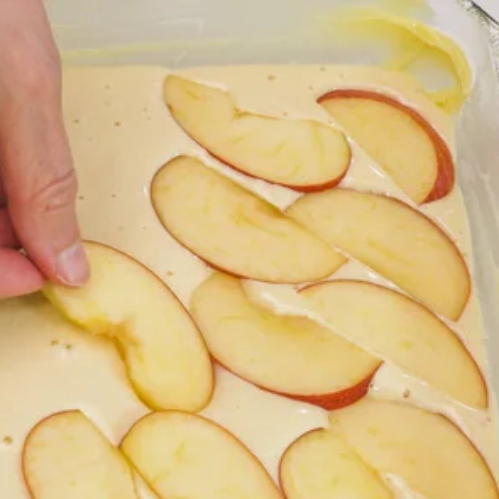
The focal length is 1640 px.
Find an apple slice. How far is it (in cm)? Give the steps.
Position in the image: (259, 137)
Opposite edges: (164, 98), (344, 173)
Span in the image = sqrt((344 - 164)**2 + (173 - 98)**2) = 195 px
Real span ~ 6.3 cm
Distance = focal length * real span / span in the image = 1640 * 6.3 / 195 = 53.0 cm
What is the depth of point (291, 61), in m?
0.561
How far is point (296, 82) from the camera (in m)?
0.549
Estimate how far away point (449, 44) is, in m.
0.544
